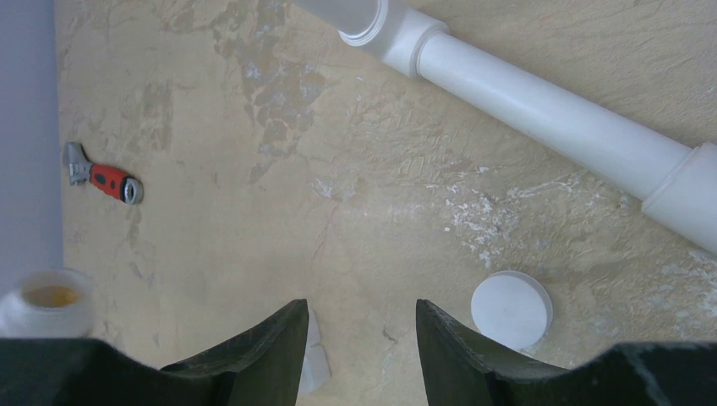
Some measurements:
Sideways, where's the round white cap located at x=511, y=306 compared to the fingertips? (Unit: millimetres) My estimate is 78 mm to the right.
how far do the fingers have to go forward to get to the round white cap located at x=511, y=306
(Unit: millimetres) About 20 mm.
